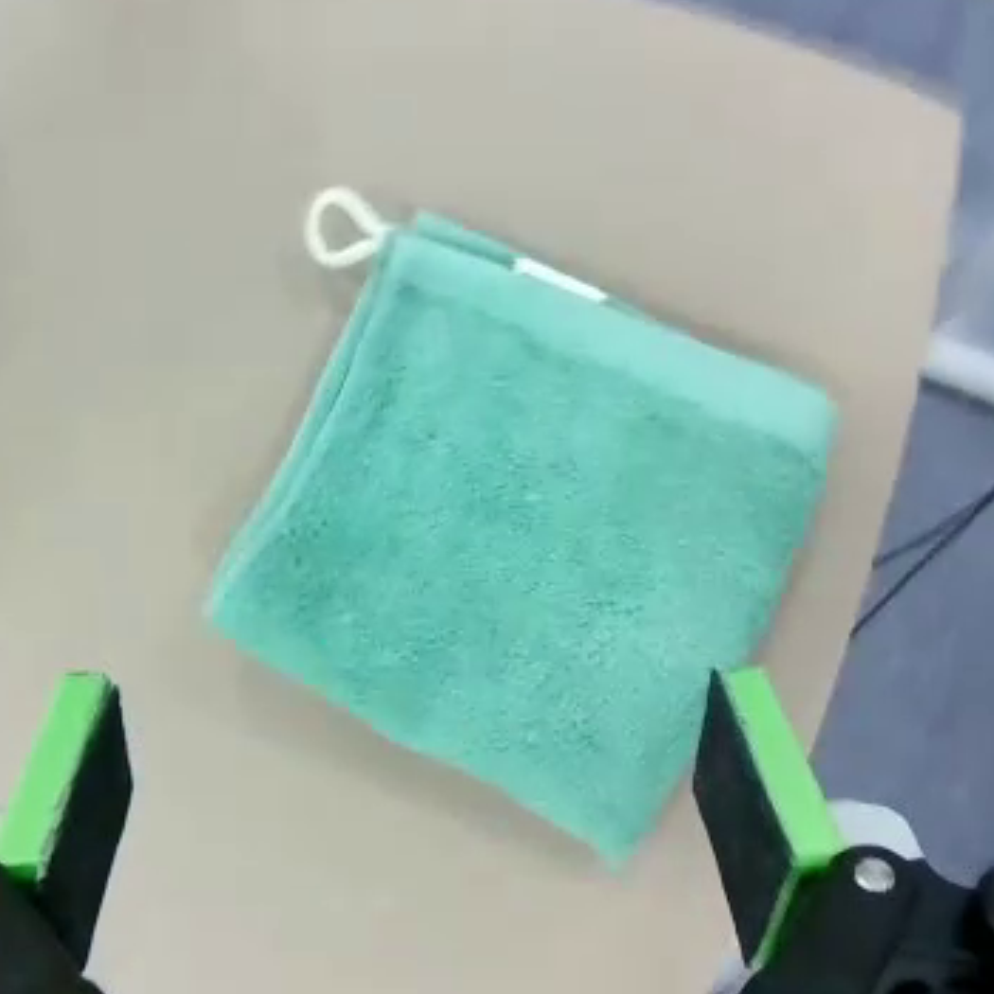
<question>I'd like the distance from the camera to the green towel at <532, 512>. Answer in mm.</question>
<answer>roughly 349 mm</answer>
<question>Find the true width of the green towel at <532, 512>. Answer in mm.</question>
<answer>roughly 175 mm</answer>
